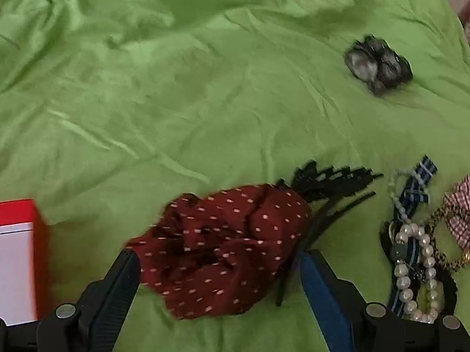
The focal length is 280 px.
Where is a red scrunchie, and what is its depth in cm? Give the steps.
Position in the image: (214, 253)
Opposite edges: (164, 299), (280, 188)
Size in pixels = √((280 - 164)² + (299 - 188)²) = 161 px
True size ≈ 7.9 cm
Depth = focal length · true size / size in pixels = 280 · 7.9 / 161 = 13.7 cm
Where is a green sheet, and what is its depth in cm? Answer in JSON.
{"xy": [116, 69], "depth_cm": 27.8}
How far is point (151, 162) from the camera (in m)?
0.204
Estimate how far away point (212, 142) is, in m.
0.221
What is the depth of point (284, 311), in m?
0.147
